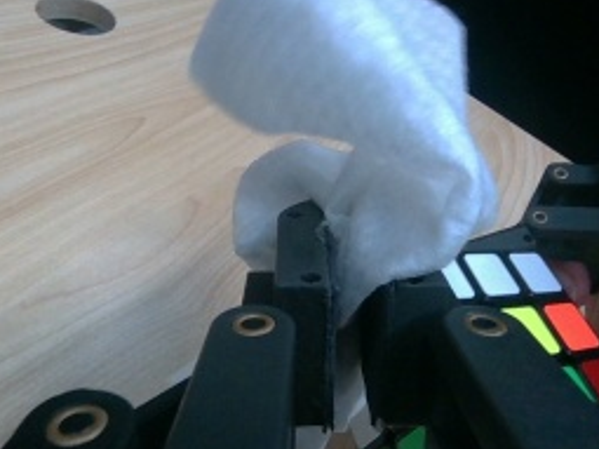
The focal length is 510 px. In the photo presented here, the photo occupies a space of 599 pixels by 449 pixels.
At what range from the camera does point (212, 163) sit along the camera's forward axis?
284mm

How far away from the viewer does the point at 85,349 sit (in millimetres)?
188

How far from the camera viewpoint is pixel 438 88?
3.52 inches

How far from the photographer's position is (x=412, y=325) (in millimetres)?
79

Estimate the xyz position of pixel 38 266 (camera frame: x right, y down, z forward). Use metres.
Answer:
(-0.106, 0.017, 0.204)

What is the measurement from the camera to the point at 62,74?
291mm

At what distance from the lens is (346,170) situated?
0.314 feet

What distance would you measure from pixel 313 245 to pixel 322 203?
0.01 metres

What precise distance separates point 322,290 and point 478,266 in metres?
0.08

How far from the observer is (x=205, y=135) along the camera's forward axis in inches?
11.76

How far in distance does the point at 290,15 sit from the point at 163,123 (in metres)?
0.21

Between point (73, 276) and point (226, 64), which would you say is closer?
point (226, 64)

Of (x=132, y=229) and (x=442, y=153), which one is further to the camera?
(x=132, y=229)

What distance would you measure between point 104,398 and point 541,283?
0.13 m

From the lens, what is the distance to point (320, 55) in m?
0.09

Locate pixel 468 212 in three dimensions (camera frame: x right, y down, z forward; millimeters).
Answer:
(29, -2, 87)

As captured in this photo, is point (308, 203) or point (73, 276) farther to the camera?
point (73, 276)
